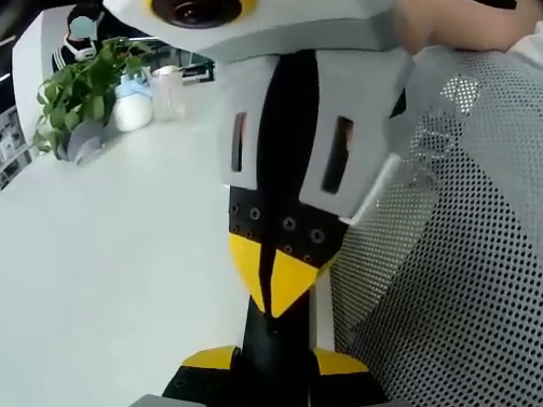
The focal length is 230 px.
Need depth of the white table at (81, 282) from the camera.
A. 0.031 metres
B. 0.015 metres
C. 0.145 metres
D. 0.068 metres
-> C
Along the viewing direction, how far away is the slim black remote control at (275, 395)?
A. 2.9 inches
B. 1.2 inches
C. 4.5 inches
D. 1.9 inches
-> A
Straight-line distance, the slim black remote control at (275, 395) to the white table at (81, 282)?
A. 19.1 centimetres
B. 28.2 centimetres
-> A
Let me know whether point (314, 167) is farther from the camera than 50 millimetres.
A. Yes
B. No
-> A
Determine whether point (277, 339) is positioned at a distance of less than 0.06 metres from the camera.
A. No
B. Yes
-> A
